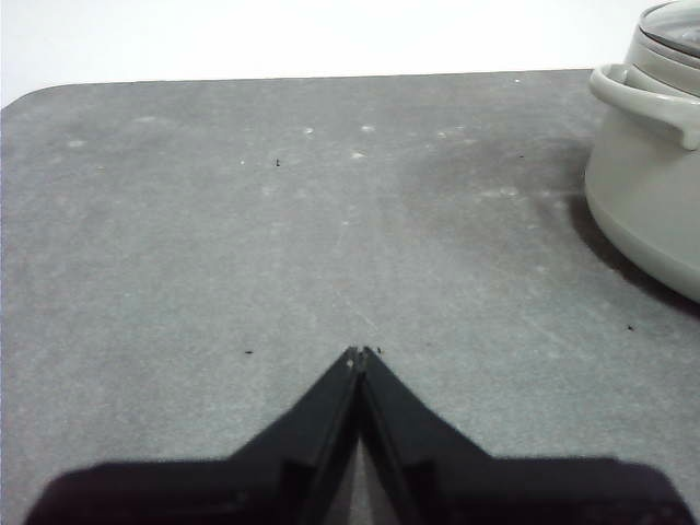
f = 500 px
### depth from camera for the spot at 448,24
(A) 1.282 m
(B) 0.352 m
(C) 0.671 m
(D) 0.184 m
(C) 0.671 m

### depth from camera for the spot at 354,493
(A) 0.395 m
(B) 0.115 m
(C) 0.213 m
(C) 0.213 m

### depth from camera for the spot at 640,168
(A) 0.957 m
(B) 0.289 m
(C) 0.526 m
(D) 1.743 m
(B) 0.289 m

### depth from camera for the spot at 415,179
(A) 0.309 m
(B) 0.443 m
(B) 0.443 m

